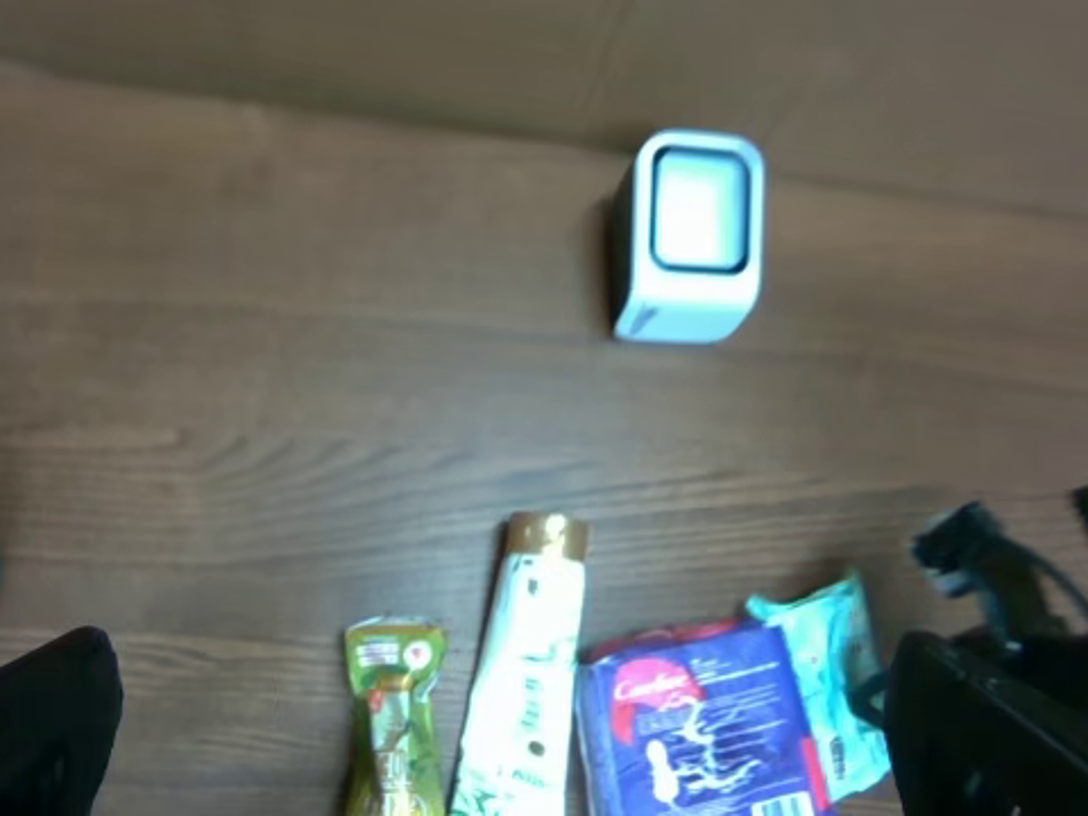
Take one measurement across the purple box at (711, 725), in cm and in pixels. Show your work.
Physical size ~ 12.8 cm
Edges: (580, 739), (805, 716)
Apparent size = sqrt((805 - 580)**2 + (739 - 716)**2) = 226 px
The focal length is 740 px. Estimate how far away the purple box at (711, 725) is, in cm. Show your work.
Depth = focal length * physical size / apparent size = 740 * 12.8 / 226 = 41.9 cm
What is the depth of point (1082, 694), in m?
0.333
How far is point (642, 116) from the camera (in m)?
0.557
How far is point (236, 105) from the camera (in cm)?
53.9
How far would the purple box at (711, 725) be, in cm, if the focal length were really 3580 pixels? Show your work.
Depth = focal length * physical size / apparent size = 3580 * 12.8 / 226 = 202.8 cm
